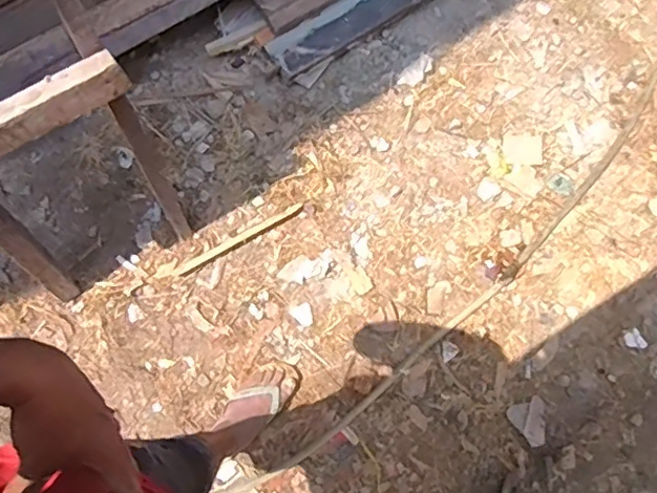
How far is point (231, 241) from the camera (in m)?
1.502
